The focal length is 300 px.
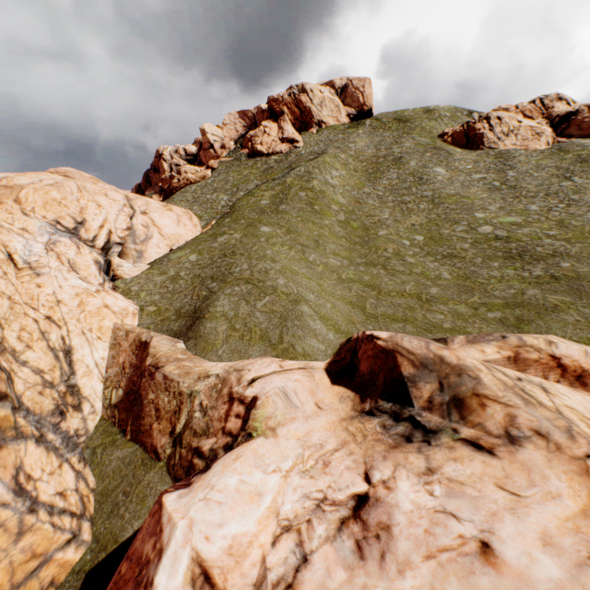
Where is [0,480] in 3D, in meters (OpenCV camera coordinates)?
(-8.61, 5.43, 8.62)

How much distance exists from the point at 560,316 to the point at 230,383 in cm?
1794

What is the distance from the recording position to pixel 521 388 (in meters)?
10.2

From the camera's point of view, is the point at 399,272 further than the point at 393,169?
No

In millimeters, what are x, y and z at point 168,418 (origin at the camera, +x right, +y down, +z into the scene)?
(-5438, 5280, 12656)

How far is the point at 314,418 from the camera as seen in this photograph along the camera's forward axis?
37.1 feet

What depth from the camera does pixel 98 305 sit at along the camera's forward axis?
17.6m

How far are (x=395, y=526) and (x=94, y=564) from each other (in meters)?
9.78

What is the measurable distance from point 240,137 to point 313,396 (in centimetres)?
7727

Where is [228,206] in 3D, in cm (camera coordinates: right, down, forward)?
(-1114, -1467, 4916)

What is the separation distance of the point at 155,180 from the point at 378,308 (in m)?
80.2

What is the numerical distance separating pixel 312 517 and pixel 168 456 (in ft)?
24.0

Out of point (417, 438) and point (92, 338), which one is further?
point (92, 338)

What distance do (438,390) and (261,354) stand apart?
848 cm

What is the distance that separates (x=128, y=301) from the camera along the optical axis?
2041 centimetres

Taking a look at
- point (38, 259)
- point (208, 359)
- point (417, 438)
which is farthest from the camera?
point (38, 259)

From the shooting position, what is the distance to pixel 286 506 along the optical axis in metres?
7.74

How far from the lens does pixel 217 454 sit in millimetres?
10664

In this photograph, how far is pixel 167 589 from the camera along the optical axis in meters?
5.89

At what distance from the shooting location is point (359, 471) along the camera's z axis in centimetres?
855

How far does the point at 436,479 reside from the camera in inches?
312

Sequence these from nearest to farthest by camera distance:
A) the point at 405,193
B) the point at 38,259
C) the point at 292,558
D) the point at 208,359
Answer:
the point at 292,558
the point at 208,359
the point at 38,259
the point at 405,193

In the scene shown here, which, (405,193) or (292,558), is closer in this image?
(292,558)
